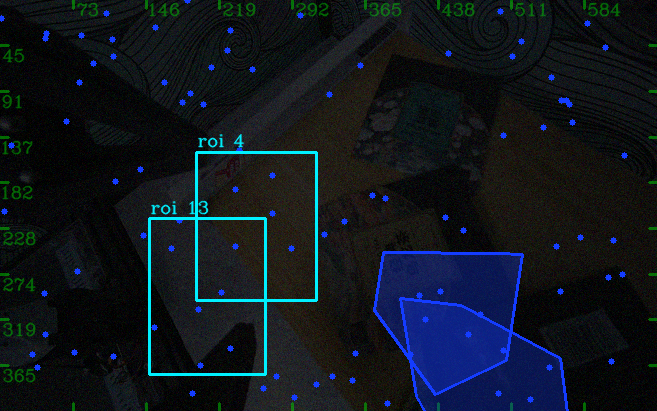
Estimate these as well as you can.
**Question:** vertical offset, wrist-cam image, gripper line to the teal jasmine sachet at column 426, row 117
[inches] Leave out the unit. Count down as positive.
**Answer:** -2.6

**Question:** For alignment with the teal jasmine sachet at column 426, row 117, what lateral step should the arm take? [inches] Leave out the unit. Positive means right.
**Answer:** 2.4

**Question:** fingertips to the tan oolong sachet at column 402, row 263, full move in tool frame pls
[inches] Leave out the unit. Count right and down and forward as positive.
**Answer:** [1.4, -0.1, 1.5]

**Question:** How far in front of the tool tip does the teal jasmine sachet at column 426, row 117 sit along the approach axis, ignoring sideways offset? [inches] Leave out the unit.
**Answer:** 4.0

